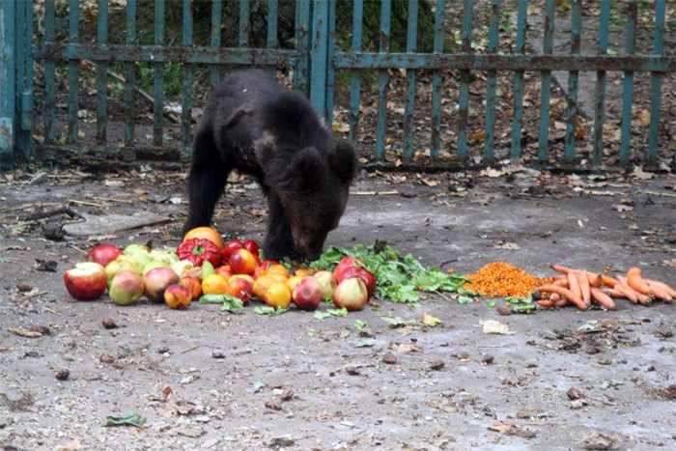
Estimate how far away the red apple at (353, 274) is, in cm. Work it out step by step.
Opposite edges: (338, 276), (374, 292)
Actual size ≈ 24.9 cm
Size in the image = √((374 − 338)² + (292 − 276)²) = 39 px
Focal length ≈ 1010 px
Depth = focal length × actual size / size in the image = 1010 × 24.9 / 39 = 644.8 cm
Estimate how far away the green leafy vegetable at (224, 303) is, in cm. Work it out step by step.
Opposite edges: (201, 296), (243, 310)
Actual size ≈ 27.0 cm
Size in the image = √((243 − 201)² + (310 − 296)²) = 44 px
Depth = focal length × actual size / size in the image = 1010 × 27.0 / 44 = 619.8 cm
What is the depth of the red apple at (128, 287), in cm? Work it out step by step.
Opposite edges: (126, 269), (126, 305)
Actual size ≈ 21.6 cm
Size in the image = 305 − 269 = 36 px
Depth = focal length × actual size / size in the image = 1010 × 21.6 / 36 = 606.0 cm
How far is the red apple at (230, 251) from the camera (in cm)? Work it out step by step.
Opposite edges: (222, 262), (243, 242)
Actual size ≈ 19.9 cm
Size in the image = √((243 − 222)² + (262 − 242)²) = 29 px
Depth = focal length × actual size / size in the image = 1010 × 19.9 / 29 = 693.1 cm
